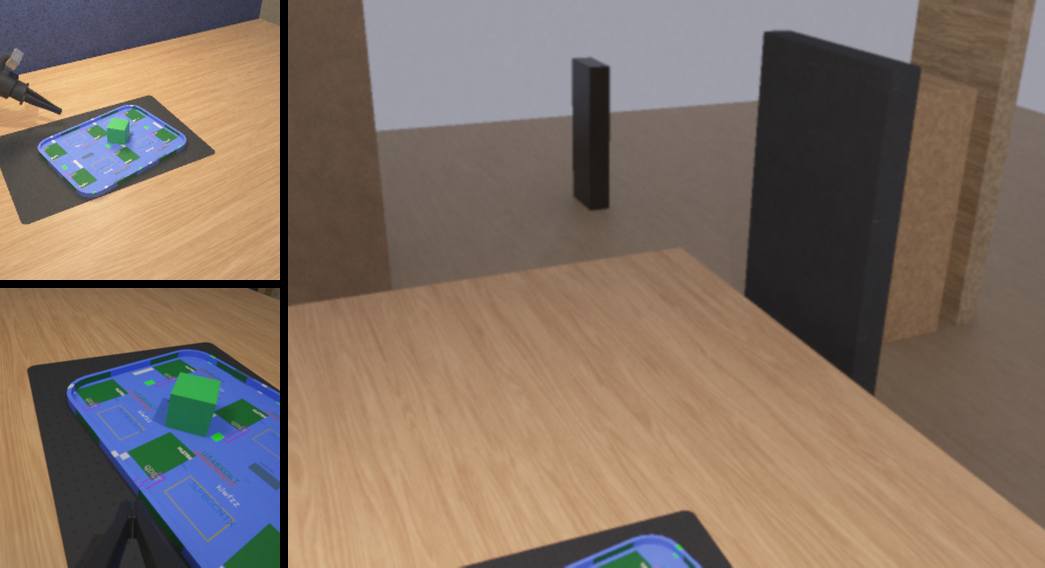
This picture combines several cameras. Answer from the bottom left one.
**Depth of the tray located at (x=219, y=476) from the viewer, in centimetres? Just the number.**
22.7

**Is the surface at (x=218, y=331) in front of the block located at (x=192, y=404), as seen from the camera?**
No.

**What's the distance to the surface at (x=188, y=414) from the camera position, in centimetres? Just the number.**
25.2

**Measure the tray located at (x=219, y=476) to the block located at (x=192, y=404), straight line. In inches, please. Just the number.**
2.8

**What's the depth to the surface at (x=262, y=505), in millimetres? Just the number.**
207

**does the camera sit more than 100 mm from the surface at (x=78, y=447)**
Yes.

